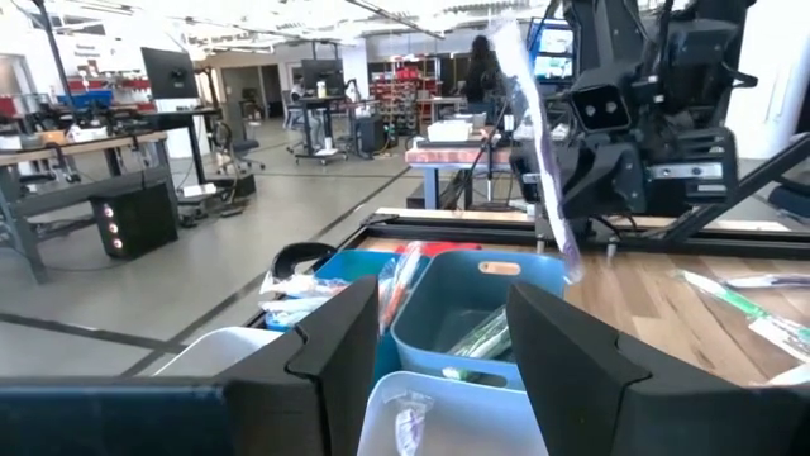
(1) Lateral shift needed to align the end effector with the held toothbrush at (x=543, y=151)? [centimeters]
Solution: right: 8.8
(2) How far must I push the gripper forward so the fingertips line up with the held toothbrush at (x=543, y=151)? [centimeters]
Solution: 20.4
(3) Please tell me how far I should go up or down in the tool frame to center on the held toothbrush at (x=543, y=151). [centimeters]
Solution: up: 0.8
